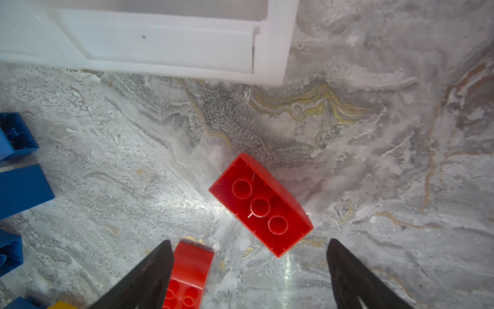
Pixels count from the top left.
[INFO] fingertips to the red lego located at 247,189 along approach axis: 29 millimetres
